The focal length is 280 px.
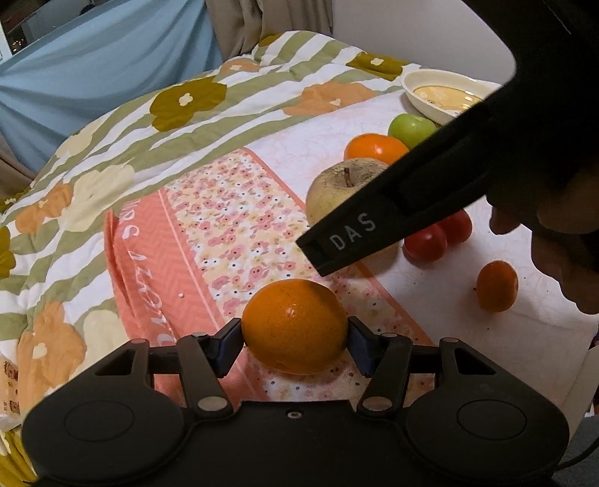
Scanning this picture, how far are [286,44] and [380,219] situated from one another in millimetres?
1220

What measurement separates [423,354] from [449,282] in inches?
4.81

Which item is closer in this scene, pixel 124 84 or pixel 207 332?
pixel 207 332

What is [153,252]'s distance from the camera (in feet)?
0.764

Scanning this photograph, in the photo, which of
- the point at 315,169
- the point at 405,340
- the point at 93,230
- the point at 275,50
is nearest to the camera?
the point at 405,340

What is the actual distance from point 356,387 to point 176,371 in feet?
0.370

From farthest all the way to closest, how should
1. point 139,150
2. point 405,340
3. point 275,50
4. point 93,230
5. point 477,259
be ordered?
point 275,50 → point 139,150 → point 93,230 → point 477,259 → point 405,340

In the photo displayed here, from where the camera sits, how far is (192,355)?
0.088 metres

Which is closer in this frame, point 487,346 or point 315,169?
point 487,346

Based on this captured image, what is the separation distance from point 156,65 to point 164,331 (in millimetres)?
1420

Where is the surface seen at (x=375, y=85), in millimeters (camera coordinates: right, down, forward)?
(248, -540, 717)

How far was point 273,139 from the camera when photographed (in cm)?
31.1

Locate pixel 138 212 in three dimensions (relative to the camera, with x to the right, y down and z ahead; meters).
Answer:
(-0.170, -0.052, 0.267)

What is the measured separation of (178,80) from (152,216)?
1293 millimetres

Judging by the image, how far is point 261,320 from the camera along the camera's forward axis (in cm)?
12.9

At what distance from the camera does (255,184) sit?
26.9 centimetres

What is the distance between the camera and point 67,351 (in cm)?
38.2

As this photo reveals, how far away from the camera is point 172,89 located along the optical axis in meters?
0.767

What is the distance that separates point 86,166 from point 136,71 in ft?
2.221

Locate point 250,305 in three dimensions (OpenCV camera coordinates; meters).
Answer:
(-0.022, 0.022, 0.138)

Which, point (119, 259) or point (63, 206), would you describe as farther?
point (63, 206)

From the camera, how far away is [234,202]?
25.8 cm

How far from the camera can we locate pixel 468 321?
0.559 feet
